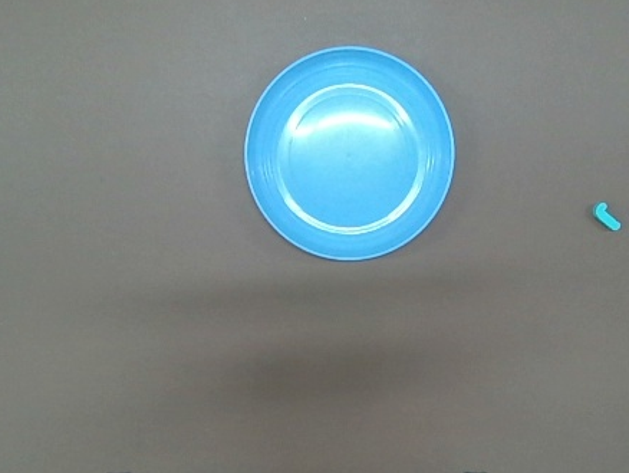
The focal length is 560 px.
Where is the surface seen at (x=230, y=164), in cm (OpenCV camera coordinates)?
(-8.1, -6.9, 55.3)

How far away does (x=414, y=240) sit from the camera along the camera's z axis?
22.06 inches

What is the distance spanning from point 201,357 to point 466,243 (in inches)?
11.66

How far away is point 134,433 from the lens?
58.8 centimetres

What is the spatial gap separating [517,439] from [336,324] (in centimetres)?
23.7

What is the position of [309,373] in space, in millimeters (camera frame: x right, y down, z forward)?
(-5, 144, 577)

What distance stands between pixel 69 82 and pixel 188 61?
4.55 inches

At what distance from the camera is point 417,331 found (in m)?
0.571

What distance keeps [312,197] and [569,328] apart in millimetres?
302

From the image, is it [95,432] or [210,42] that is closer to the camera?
[210,42]

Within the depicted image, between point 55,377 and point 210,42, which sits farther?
point 55,377

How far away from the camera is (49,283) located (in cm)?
57.0

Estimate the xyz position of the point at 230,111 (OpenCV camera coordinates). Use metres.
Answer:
(-0.080, -0.119, 0.547)

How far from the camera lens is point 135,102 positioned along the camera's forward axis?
547 millimetres

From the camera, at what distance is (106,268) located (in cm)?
56.7

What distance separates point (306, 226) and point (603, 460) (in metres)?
0.418

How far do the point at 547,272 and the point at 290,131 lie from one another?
0.974 feet

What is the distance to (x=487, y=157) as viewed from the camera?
0.550 meters

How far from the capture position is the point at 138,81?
0.545 m

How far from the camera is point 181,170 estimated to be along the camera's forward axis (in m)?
0.555
